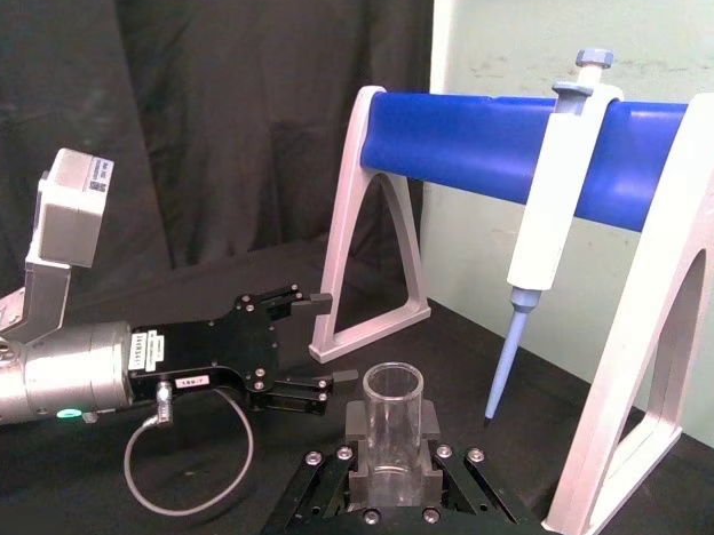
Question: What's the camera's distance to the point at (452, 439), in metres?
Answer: I'd say 0.398 metres.

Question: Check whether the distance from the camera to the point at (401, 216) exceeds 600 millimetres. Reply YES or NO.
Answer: NO

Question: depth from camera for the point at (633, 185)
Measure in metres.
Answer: Maybe 0.250 metres.

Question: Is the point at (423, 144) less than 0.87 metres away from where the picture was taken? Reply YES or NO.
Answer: YES

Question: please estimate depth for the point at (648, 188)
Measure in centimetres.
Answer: The depth is 24.5 centimetres.

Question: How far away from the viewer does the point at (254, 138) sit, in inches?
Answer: It's about 28.4 inches away.

